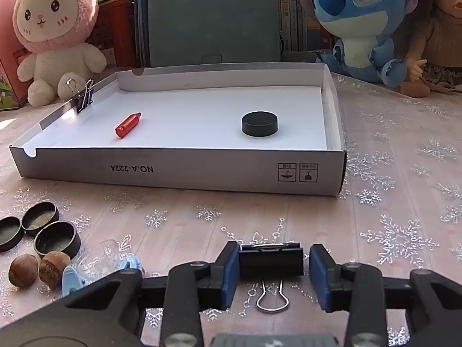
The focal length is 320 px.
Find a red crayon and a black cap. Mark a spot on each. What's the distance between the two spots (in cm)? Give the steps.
Red crayon: at (128, 125), depth ≈ 30.3 cm
Black cap: at (260, 124), depth ≈ 28.6 cm
Difference in the image plane ≈ 13.8 cm
Depth difference = 30.3 − 28.6 = 1.7 cm
Straight-line distance = √(difference in the image plane² + depth difference²) = √(13.8² + 1.7²) = 13.9 cm
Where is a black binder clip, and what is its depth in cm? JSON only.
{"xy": [271, 262], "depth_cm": 15.0}
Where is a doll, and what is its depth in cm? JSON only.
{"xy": [454, 24], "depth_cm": 37.8}
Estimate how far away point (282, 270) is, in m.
0.151
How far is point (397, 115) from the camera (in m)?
0.334
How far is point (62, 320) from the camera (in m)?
0.054
